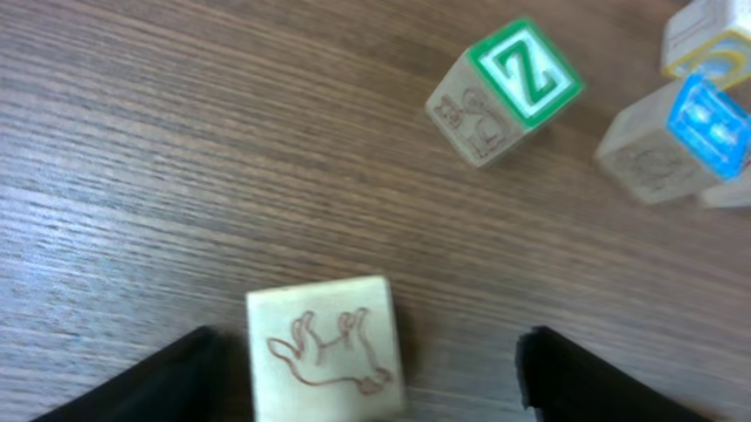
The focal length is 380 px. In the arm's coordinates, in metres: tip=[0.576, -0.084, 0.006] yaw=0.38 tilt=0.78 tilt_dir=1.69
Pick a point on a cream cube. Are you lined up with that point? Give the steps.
Cream cube: pixel (708, 31)
Spot straight below the gripper: (374, 346)
Offset right in the picture ≈ 0.141 m
Offset up in the picture ≈ 0.124 m
Picture right, in the arm's axes = (cos(yaw), sin(yaw)) = (cos(0.38), sin(0.38)) = (0.929, 0.371)
Picture up, in the arm's axes = (-sin(yaw), cos(yaw)) = (-0.371, 0.929)
Move = offset right × picture right + offset up × picture up = 0.141 × (0.929, 0.371) + 0.124 × (-0.371, 0.929) = (0.085, 0.168) m
Target = tip + move = (0.576, -0.084) + (0.085, 0.168) = (0.661, 0.084) m
Length of the move = √(0.085² + 0.168²) = 0.188 m
Lined up (within 0.02 m)? 0.188 ≥ 0.02, so no
